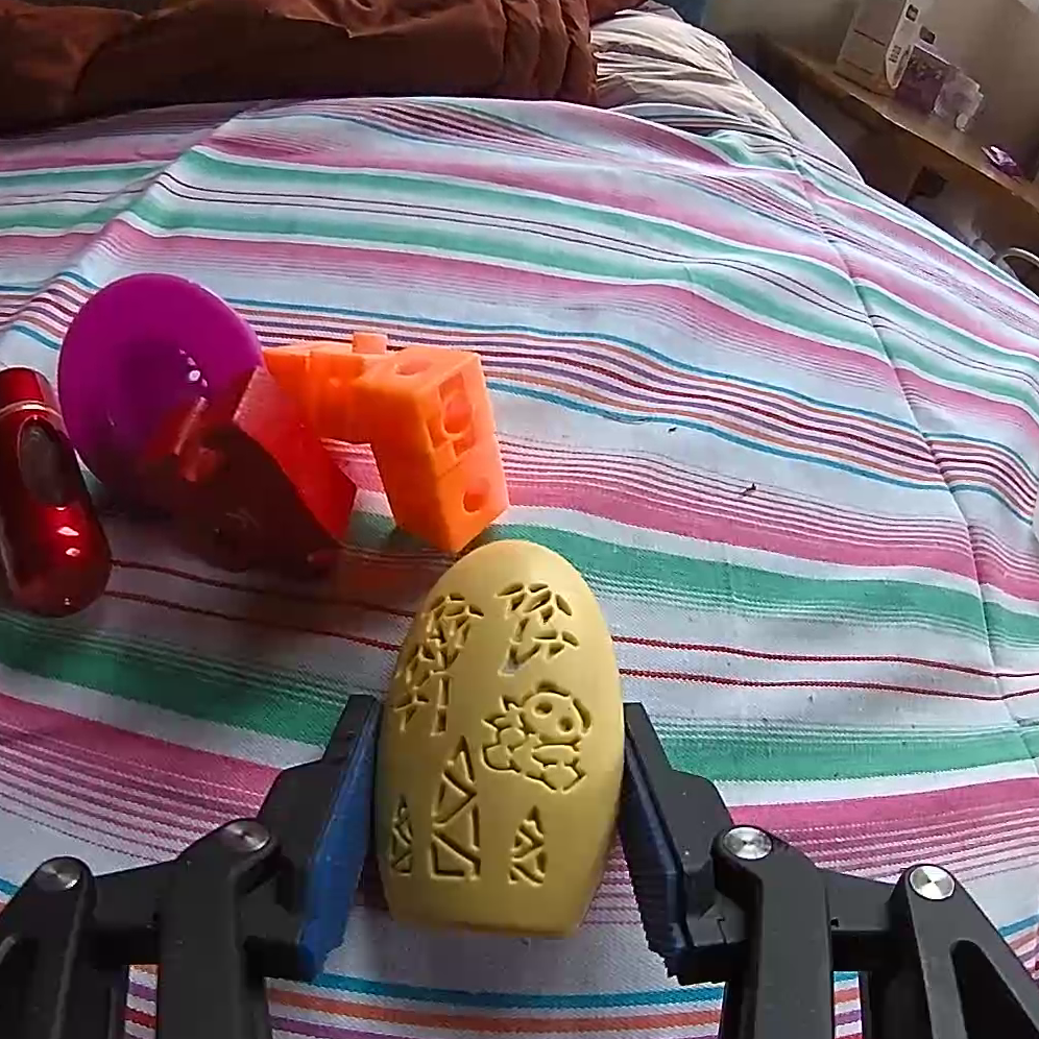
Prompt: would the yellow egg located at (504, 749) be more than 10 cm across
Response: No.

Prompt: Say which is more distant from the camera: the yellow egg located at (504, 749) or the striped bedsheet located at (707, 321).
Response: The striped bedsheet.

